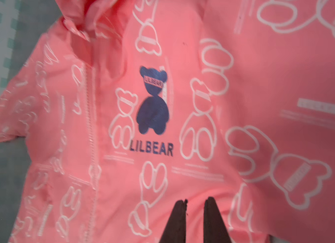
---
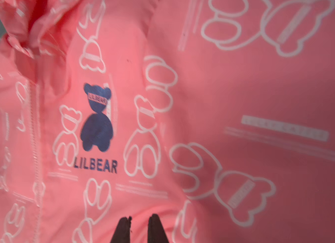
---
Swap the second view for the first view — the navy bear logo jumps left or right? right
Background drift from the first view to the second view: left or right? left
